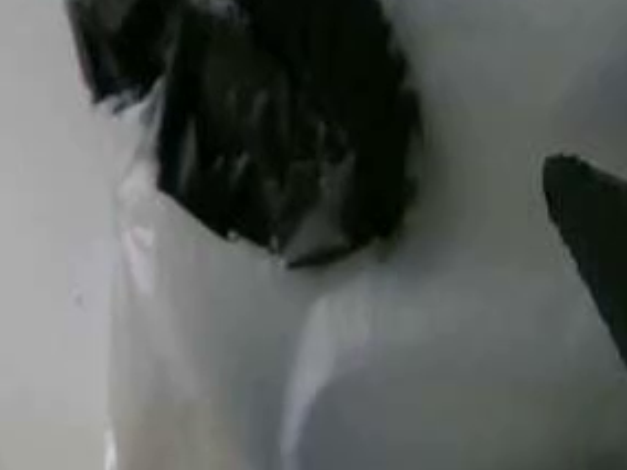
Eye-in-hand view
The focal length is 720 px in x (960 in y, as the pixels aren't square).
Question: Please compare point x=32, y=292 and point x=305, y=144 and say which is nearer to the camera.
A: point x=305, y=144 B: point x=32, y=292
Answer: A

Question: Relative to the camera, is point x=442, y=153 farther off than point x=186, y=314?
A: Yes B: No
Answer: B

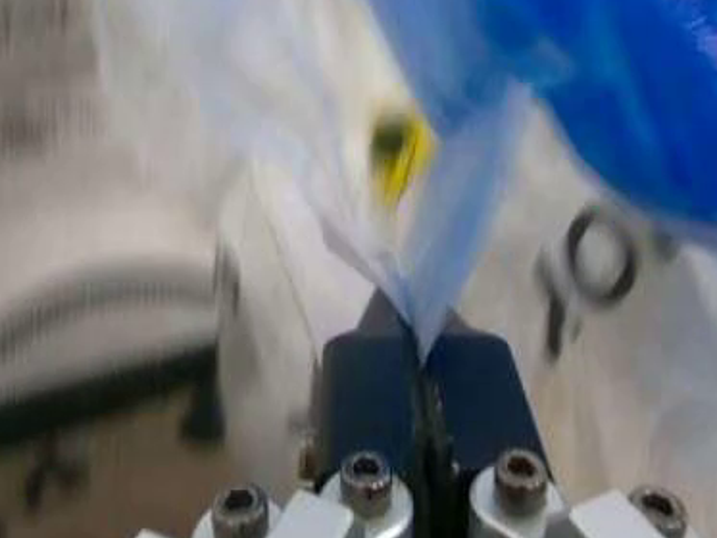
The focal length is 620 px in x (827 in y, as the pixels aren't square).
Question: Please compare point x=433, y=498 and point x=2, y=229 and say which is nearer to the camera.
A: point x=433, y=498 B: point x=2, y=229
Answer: A

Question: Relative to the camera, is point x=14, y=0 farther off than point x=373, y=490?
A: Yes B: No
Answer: A

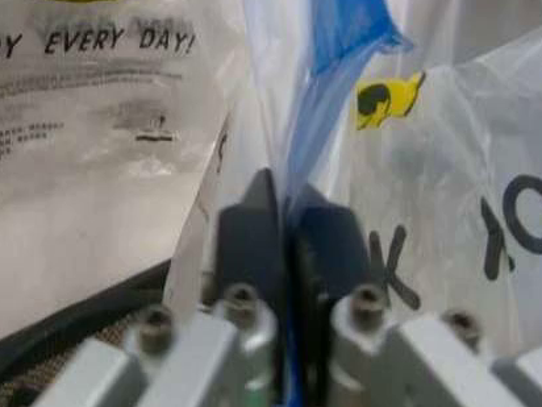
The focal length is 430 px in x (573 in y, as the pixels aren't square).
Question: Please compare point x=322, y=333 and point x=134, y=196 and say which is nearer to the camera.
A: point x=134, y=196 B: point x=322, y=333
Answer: B

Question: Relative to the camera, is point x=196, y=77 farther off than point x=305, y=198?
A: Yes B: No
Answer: A

